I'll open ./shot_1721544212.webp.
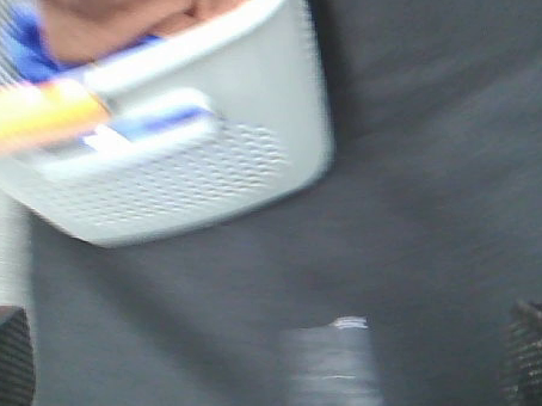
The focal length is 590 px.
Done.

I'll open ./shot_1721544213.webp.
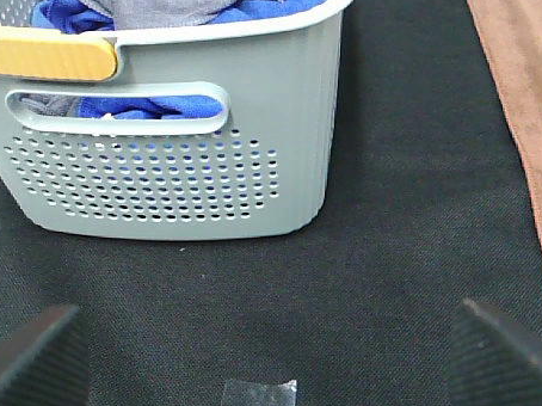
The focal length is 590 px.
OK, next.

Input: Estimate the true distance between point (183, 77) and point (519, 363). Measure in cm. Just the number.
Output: 23.8
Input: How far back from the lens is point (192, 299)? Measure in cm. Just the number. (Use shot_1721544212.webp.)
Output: 44.3
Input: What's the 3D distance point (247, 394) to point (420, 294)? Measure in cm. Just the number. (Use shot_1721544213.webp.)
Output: 13.2
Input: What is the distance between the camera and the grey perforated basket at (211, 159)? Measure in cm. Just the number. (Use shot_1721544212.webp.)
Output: 37.9
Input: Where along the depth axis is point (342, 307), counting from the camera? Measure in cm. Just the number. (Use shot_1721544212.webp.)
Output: 41.0
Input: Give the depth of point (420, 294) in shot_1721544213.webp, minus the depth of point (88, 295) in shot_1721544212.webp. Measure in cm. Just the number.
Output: -7.1
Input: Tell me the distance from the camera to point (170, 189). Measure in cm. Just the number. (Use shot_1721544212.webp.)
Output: 40.2
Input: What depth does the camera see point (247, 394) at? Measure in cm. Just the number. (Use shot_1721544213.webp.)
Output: 36.0
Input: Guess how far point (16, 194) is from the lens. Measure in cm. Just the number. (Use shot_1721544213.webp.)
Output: 40.1
